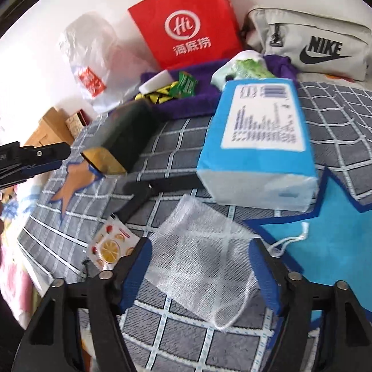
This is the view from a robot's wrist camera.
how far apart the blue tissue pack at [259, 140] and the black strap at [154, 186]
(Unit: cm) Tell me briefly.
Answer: 14.0 centimeters or so.
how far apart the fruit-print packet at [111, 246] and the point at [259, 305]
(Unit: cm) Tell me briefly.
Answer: 16.1 centimeters or so.
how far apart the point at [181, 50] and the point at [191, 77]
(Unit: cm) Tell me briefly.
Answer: 10.5 centimeters or so.
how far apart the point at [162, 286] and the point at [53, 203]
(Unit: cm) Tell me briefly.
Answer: 33.9 centimeters or so.
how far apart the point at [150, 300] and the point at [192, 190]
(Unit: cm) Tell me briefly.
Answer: 12.3 centimeters or so.
